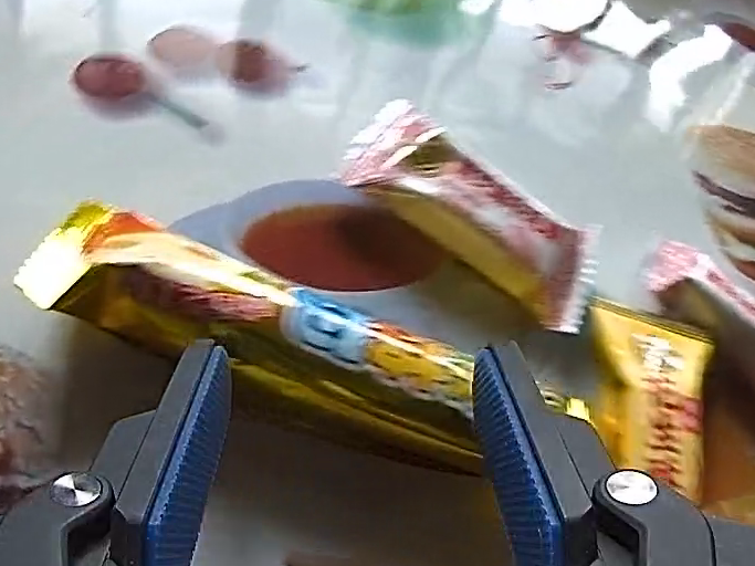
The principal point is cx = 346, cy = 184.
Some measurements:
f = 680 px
What translation vector, in centimetres, points from the camera to the long golden bar? Axes: x right, y down, z forward.
[-1.6, 2.8, 12.9]
